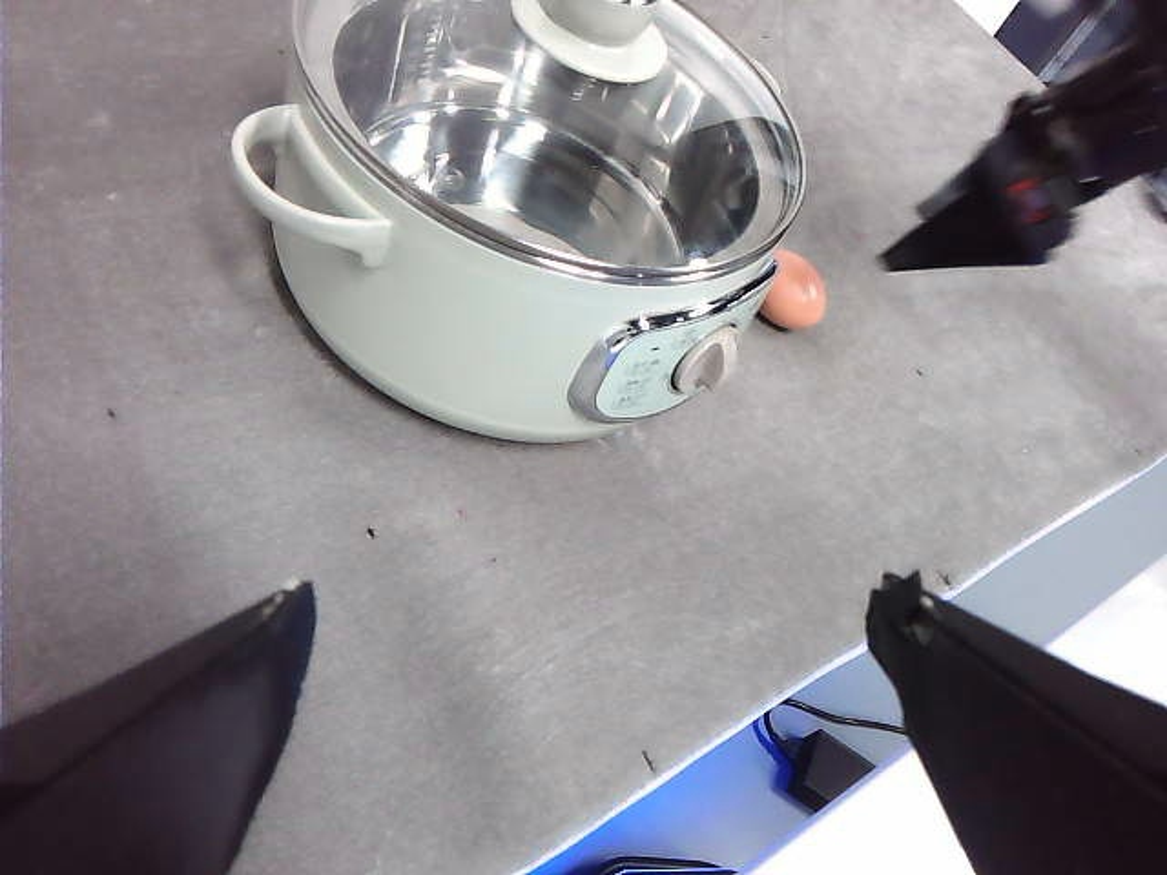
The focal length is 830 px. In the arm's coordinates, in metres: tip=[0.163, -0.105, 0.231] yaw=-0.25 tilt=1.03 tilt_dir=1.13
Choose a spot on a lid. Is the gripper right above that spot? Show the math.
Lid: at (533, 192)
Spot straight below the gripper: (410, 868)
Error right in the image ≈ 0.021 m
Error up in the image ≈ 0.360 m
Image right, in the arm's axes = (cos(yaw), sin(yaw)) = (cos(-0.25), sin(-0.25)) = (0.969, -0.247)
Image up, in the arm's axes = (-sin(yaw), cos(yaw)) = (0.247, 0.969)
Move = error right × image right + error up × image up = 0.021 × (0.969, -0.247) + 0.360 × (0.247, 0.969) = (0.109, 0.344) m
Target = tip + move = (0.163, -0.105) + (0.109, 0.344) = (0.272, 0.239) m
Distance to move = √(0.109² + 0.344²) = 0.361 m
Lined up (within 0.02 m)? 0.361 ≥ 0.02, so no
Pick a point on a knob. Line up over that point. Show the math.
Knob: at (712, 360)
Spot straight below the gripper: (410, 868)
Error right in the image ≈ 0.099 m
Error up in the image ≈ 0.201 m
Image right, in the arm's axes = (cos(yaw), sin(yaw)) = (cos(-0.25), sin(-0.25)) = (0.969, -0.247)
Image up, in the arm's axes = (-sin(yaw), cos(yaw)) = (0.247, 0.969)
Move = error right × image right + error up × image up = 0.099 × (0.969, -0.247) + 0.201 × (0.247, 0.969) = (0.146, 0.170) m
Target = tip + move = (0.163, -0.105) + (0.146, 0.170) = (0.309, 0.065) m
Distance to move = √(0.146² + 0.170²) = 0.224 m
Already lined up (within 0.02 m)? 0.224 ≥ 0.02, so no
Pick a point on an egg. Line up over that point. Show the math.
Egg: at (795, 299)
Spot straight below the gripper: (410, 868)
Error right in the image ≈ 0.201 m
Error up in the image ≈ 0.340 m
Image right, in the arm's axes = (cos(yaw), sin(yaw)) = (cos(-0.25), sin(-0.25)) = (0.969, -0.247)
Image up, in the arm's axes = (-sin(yaw), cos(yaw)) = (0.247, 0.969)
Move = error right × image right + error up × image up = 0.201 × (0.969, -0.247) + 0.340 × (0.247, 0.969) = (0.279, 0.280) m
Target = tip + move = (0.163, -0.105) + (0.279, 0.280) = (0.442, 0.175) m
Distance to move = √(0.279² + 0.280²) = 0.395 m
Already lined up (within 0.02 m)? 0.395 ≥ 0.02, so no
